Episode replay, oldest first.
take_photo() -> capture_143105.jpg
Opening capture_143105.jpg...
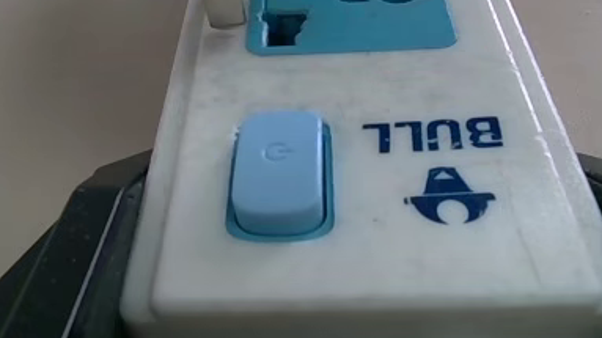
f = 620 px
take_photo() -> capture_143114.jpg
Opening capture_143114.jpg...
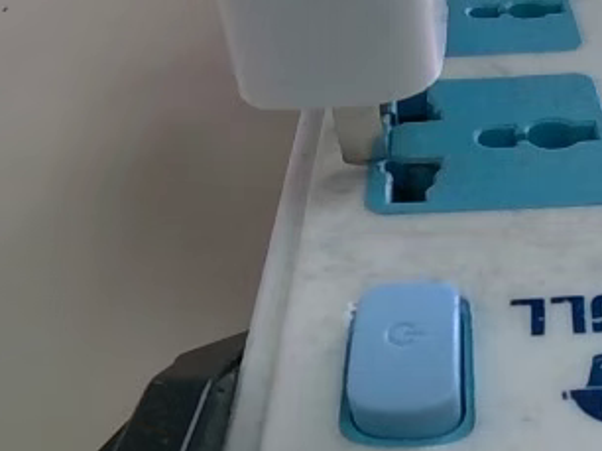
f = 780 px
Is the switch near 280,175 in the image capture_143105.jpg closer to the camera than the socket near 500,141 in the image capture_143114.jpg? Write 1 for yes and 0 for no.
1
